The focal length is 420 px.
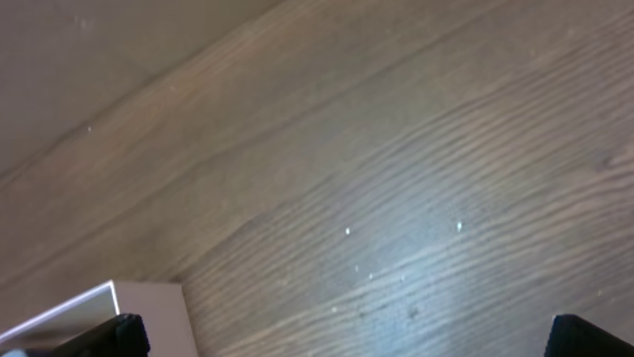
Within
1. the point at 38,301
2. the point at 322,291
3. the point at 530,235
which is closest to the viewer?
the point at 530,235

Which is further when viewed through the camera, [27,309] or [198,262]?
[27,309]

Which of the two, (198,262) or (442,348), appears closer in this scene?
(442,348)

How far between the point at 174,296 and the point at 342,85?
307mm

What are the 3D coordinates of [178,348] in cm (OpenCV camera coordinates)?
(-14.3, 17.7, 44.3)

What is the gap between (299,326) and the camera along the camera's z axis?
1.433 ft

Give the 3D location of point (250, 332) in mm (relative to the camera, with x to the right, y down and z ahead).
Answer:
(-71, 166, 453)

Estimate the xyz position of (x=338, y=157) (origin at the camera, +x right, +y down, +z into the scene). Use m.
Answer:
(0.025, -0.023, 0.473)

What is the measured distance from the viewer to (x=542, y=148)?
0.401 m

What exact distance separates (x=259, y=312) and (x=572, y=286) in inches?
12.16

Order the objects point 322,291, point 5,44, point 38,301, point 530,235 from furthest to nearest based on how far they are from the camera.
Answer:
point 38,301
point 5,44
point 322,291
point 530,235

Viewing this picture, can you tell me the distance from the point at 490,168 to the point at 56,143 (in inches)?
23.24

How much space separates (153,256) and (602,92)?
0.524 meters

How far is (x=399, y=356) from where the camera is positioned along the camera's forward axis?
0.395 metres

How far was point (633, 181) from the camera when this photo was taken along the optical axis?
14.43 inches

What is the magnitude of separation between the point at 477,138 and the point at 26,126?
0.576 meters

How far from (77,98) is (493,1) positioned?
0.533 meters

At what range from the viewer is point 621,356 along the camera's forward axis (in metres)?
0.067

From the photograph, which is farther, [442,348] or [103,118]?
[103,118]

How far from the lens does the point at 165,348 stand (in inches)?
16.68

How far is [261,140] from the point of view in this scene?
0.512 metres

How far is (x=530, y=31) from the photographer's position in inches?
17.19

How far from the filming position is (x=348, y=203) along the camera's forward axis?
454 millimetres
